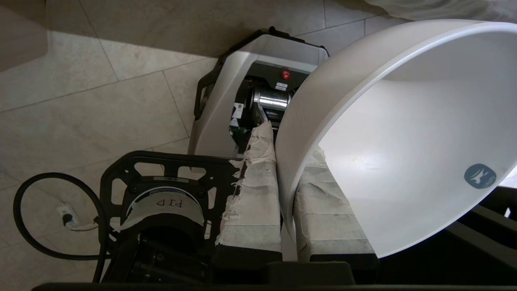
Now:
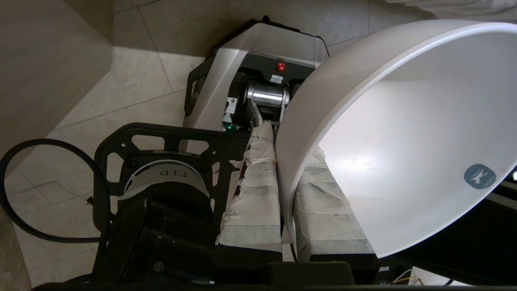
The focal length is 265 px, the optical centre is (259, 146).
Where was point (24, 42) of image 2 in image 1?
out of view
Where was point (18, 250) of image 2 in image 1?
out of view
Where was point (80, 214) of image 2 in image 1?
[30, 200]
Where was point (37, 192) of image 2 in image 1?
out of view
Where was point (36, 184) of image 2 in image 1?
out of view
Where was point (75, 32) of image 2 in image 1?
out of view
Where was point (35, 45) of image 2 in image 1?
out of view
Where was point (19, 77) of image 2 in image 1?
out of view
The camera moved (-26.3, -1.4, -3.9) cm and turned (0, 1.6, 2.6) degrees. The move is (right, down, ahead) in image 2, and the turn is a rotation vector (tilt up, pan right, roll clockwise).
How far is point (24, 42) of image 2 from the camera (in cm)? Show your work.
In image 1: out of view, so can't triangulate
Depth by eye ≈ 40.6 cm
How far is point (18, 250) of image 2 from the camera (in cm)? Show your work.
In image 1: out of view, so can't triangulate
Depth by eye ≈ 131.3 cm
